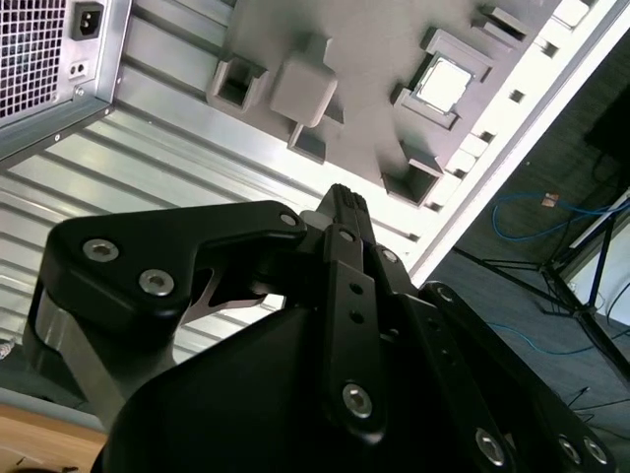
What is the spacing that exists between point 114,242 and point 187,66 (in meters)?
0.293

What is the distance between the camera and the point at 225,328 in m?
0.486

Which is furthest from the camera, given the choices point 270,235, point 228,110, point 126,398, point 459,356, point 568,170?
point 568,170

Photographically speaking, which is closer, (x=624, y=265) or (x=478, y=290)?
(x=624, y=265)

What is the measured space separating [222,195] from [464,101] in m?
0.238

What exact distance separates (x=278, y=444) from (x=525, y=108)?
0.362 metres

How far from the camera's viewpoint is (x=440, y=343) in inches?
3.42

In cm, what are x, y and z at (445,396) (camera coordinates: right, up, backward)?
(2.4, -3.0, -7.2)

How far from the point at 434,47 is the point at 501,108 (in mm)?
87

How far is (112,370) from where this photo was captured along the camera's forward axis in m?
0.068

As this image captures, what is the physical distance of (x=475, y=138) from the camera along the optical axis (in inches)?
13.74

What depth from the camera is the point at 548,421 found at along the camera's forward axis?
8.2 centimetres

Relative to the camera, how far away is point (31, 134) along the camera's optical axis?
25.0 cm

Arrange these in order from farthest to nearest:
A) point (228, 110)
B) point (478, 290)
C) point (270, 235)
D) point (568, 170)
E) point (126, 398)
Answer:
point (478, 290), point (568, 170), point (228, 110), point (270, 235), point (126, 398)

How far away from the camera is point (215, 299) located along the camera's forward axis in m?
0.106

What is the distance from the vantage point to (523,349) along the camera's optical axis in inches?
66.45

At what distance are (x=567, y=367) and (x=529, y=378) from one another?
6.753 feet

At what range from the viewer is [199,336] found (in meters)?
0.496

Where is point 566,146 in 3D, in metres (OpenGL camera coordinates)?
(0.791, 0.276, -1.209)

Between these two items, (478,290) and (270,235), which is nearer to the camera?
(270,235)

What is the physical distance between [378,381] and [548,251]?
5.236ft

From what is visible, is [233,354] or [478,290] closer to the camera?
[233,354]

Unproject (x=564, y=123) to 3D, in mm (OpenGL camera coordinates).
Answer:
(760, 336, -1170)
